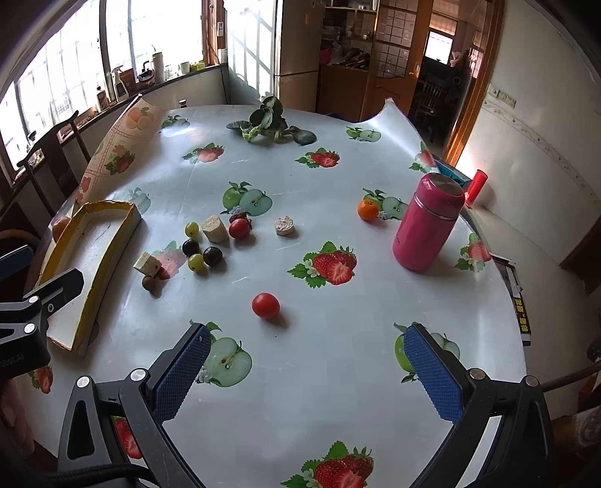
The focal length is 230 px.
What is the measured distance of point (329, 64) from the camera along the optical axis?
1.519 m

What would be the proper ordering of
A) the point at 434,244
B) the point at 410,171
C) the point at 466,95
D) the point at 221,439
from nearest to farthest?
1. the point at 221,439
2. the point at 434,244
3. the point at 410,171
4. the point at 466,95

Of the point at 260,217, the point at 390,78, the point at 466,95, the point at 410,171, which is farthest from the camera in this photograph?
the point at 390,78

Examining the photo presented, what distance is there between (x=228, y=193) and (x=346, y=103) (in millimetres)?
1982

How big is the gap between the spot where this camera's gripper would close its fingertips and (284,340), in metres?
0.141

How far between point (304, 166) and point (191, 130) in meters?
0.322

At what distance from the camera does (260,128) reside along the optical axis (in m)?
0.465

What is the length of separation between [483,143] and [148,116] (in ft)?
7.245

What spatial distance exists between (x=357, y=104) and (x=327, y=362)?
7.318 feet

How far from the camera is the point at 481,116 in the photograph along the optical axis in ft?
3.970

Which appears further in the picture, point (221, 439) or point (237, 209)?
point (237, 209)

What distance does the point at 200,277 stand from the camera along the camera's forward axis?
0.307m

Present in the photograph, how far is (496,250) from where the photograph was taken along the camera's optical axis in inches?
53.57

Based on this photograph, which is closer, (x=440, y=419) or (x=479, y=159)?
(x=440, y=419)

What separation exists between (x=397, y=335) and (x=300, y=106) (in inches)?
75.49

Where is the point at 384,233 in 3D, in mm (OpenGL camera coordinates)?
(128, 41, -362)

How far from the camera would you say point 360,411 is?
0.202 meters

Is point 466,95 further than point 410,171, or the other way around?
point 466,95

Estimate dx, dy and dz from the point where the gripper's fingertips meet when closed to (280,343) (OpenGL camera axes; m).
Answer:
(-0.032, -0.061, -0.124)

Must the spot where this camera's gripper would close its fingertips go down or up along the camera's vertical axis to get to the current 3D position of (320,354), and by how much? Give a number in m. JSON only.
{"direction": "down", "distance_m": 0.071}

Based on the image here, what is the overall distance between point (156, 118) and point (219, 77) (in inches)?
54.70

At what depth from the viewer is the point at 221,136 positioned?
1.557ft

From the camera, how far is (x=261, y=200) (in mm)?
396

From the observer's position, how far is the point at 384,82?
5.559ft

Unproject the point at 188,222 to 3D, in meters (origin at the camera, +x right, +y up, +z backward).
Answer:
(-0.208, 0.063, -0.366)

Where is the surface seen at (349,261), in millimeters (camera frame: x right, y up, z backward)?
(60, -5, -325)

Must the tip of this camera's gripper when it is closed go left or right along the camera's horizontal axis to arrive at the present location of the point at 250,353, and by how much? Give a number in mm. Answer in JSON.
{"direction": "left", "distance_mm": 65}
